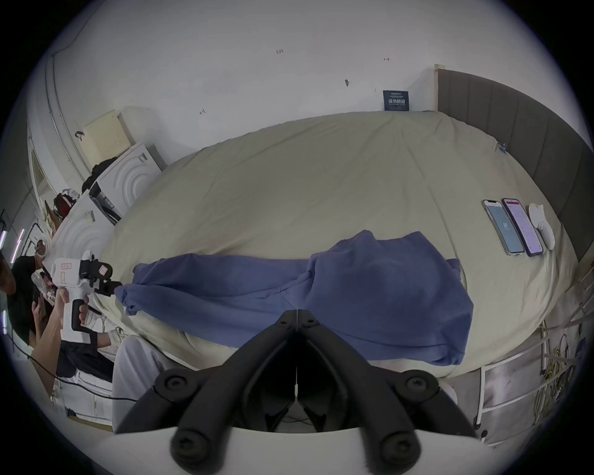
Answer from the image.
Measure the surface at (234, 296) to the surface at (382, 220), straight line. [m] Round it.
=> Approximately 0.28 m.
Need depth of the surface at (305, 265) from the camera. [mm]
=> Roughly 261 mm from the viewpoint.
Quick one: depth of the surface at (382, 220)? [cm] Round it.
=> The surface at (382, 220) sits about 29 cm away.
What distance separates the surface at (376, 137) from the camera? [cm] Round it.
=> I'd estimate 49 cm.
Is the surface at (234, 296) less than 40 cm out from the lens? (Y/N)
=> Y
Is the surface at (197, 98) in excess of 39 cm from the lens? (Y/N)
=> Y
